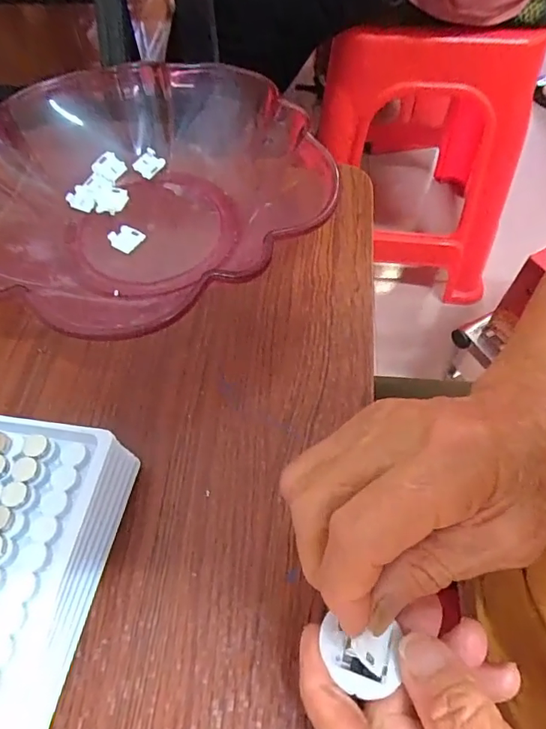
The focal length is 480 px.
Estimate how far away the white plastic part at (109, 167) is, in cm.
38.2
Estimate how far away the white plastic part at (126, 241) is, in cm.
34.4
